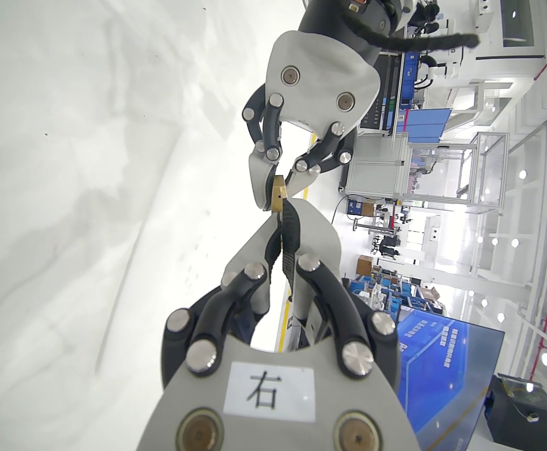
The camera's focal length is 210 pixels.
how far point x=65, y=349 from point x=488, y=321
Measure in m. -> ~7.75 m
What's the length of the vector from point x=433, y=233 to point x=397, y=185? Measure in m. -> ~3.98 m
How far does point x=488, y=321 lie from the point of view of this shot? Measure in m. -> ~4.94 m
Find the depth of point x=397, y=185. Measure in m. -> ~3.02 m
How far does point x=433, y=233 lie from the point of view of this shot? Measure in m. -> ~5.80 m
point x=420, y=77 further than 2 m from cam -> Yes
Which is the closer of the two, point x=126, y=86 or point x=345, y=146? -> Point x=345, y=146
